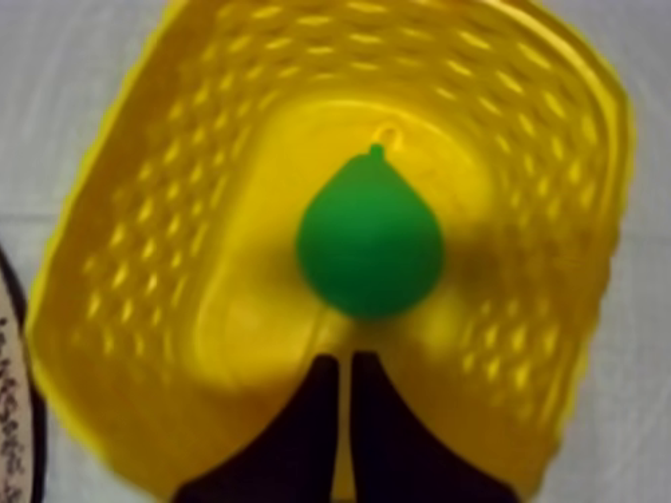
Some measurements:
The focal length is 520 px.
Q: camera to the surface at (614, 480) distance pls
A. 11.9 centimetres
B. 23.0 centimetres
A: B
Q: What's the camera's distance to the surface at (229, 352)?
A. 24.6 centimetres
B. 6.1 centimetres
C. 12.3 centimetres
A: A
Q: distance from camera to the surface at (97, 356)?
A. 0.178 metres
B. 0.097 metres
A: A
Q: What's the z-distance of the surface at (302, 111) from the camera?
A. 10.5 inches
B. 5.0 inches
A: A
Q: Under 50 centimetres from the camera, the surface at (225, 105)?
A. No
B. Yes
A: B
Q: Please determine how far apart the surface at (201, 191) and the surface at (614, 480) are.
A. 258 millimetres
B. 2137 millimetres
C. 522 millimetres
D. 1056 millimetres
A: A
